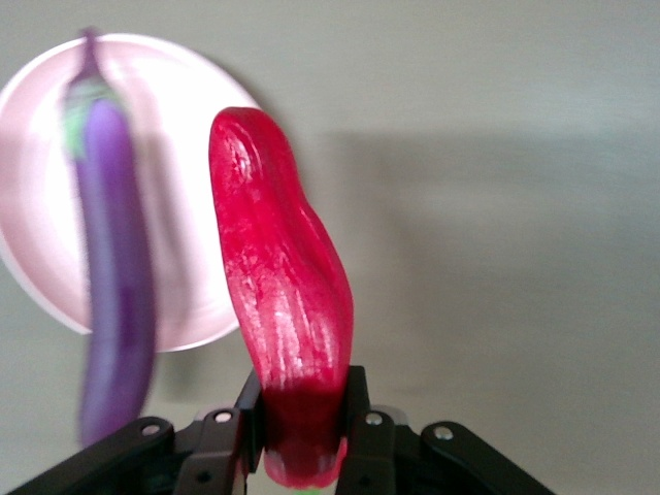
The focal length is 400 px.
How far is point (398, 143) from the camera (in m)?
0.250
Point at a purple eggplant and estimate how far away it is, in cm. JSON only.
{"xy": [97, 129], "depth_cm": 21.4}
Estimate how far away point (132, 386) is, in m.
0.243
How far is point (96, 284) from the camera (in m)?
0.229
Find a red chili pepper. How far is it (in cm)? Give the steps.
Pixel: (290, 291)
Endpoints: (234, 306), (347, 282)
Apparent size = √((347 - 234)² + (306 - 282)²) = 116 px
Actual size ≈ 3.5 cm
Distance = focal length · actual size / apparent size = 400 · 3.5 / 116 = 12.1 cm
